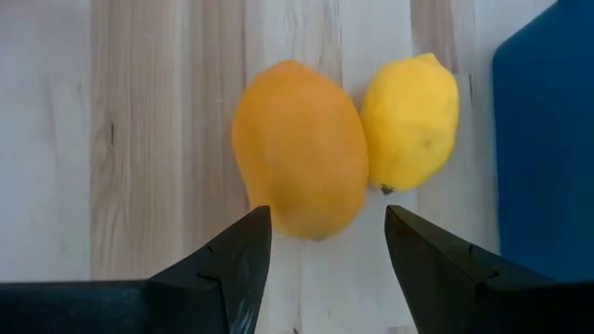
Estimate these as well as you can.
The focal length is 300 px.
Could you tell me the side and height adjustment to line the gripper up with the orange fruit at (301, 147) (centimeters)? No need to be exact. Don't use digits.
One centimetre to the left, then two centimetres up
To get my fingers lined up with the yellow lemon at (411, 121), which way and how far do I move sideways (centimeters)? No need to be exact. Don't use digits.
Four centimetres to the right
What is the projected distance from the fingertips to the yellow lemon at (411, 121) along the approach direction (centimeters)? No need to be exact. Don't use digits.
Three centimetres
